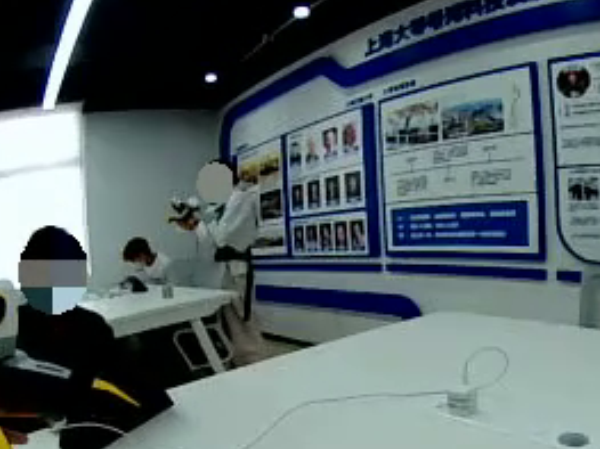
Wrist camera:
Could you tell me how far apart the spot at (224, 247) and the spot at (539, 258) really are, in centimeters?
175.7
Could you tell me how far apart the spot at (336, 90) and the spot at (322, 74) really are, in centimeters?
25.2
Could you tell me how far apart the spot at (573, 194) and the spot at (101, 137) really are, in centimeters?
423.6
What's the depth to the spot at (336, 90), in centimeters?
356.8
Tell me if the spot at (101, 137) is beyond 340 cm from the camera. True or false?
true
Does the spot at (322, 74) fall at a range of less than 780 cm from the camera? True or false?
true
